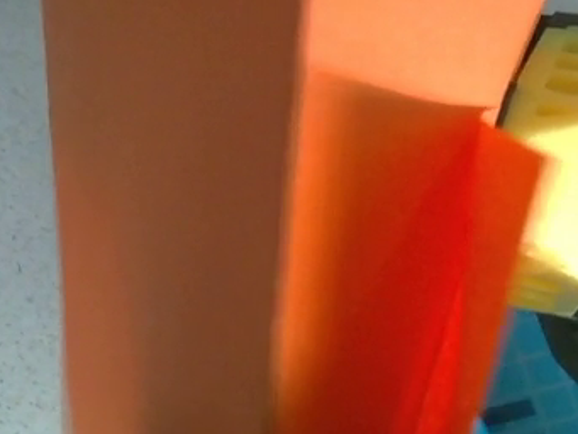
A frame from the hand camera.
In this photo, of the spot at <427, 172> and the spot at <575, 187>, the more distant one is the spot at <575, 187>.
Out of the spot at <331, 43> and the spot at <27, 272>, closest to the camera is the spot at <331, 43>.
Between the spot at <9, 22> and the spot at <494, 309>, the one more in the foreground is the spot at <494, 309>.
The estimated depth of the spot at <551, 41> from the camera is 0.131 m.
